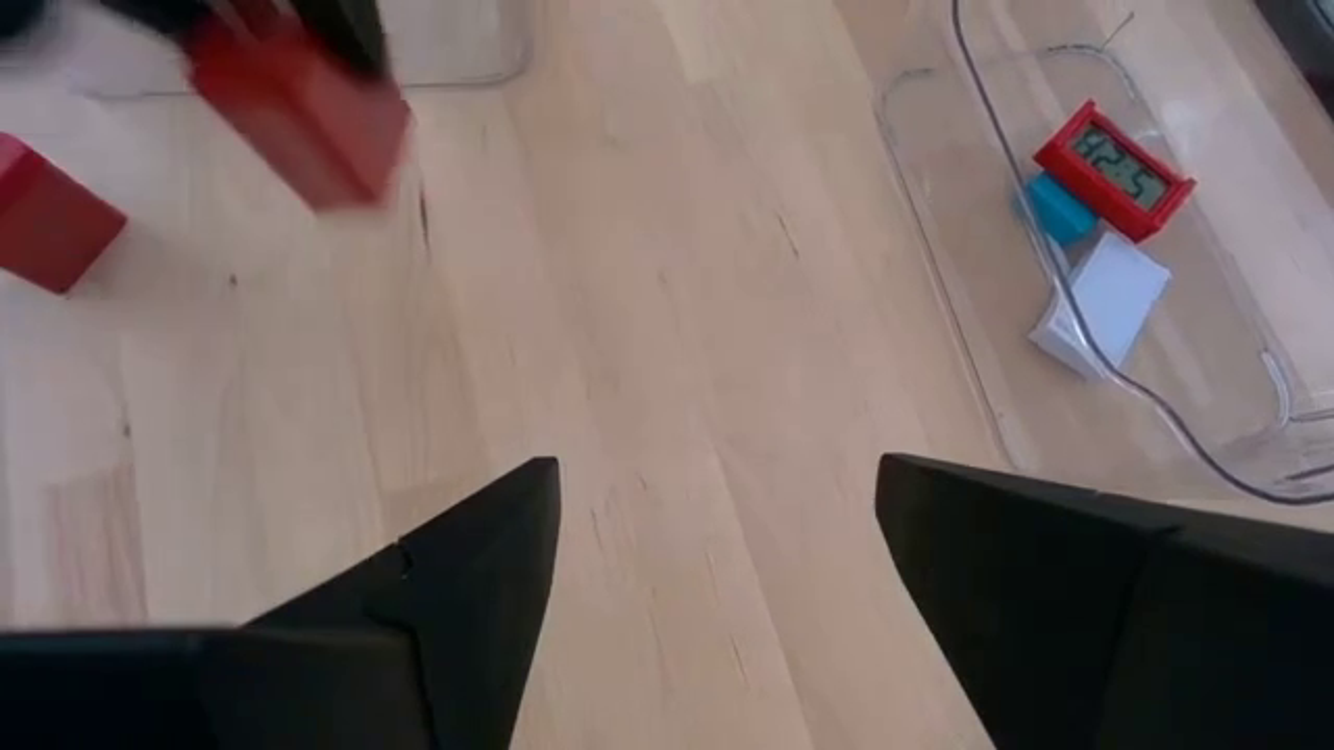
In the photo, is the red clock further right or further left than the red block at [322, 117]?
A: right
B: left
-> A
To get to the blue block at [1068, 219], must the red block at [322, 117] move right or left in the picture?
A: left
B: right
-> B
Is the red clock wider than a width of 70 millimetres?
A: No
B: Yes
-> A
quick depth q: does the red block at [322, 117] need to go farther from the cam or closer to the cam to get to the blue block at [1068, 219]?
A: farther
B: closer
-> A
